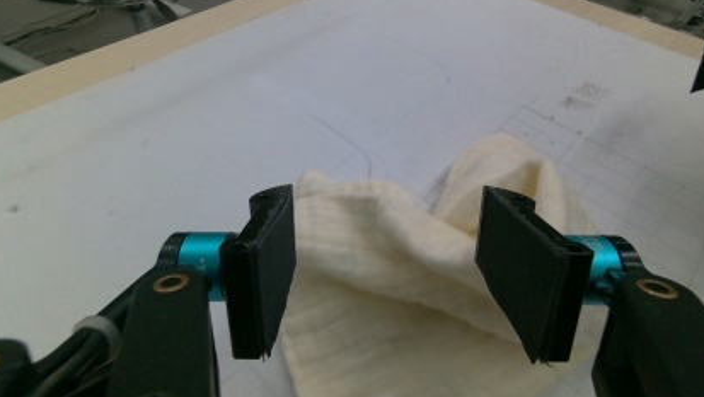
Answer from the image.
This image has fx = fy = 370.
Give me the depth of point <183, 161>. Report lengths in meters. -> about 0.251 m
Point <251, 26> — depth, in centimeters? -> about 36.8 cm
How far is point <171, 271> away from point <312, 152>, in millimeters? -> about 196 mm
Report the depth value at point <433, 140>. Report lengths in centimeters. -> about 27.3 cm
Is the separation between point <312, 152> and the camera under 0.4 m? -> yes
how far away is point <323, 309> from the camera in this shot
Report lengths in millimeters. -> about 184 mm
